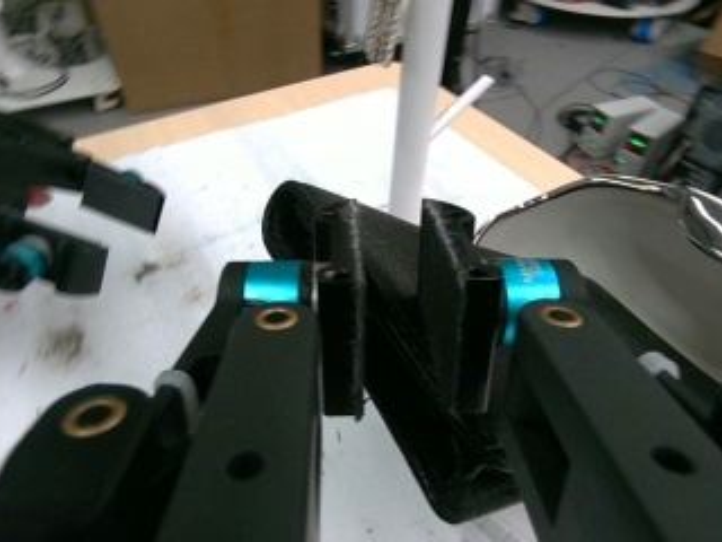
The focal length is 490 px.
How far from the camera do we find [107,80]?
5.849 feet

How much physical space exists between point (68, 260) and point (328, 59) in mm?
1970

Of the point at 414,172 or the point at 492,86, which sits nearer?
the point at 414,172

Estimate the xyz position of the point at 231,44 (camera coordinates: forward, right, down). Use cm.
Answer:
(172.1, -45.9, -80.4)

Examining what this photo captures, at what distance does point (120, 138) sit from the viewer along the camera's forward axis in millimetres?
431

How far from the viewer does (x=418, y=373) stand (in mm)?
109

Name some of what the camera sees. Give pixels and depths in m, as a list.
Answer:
- upright white post (420,102): 0.253 m
- shiny metal ladle (714,226): 0.175 m

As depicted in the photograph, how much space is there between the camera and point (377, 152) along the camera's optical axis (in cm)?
41.5

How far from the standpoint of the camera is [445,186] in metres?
0.38

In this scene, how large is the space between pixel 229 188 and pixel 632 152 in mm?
1476

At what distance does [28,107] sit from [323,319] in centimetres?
201.5

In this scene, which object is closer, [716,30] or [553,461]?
[553,461]

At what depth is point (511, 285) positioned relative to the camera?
8.7 centimetres

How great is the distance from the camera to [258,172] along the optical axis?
39.0cm

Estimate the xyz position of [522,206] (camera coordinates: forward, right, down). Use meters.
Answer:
(0.224, 0.073, -0.029)

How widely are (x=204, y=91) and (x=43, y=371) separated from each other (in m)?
1.75

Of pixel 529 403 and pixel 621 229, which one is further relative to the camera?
pixel 621 229

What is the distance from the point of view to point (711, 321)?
0.650ft
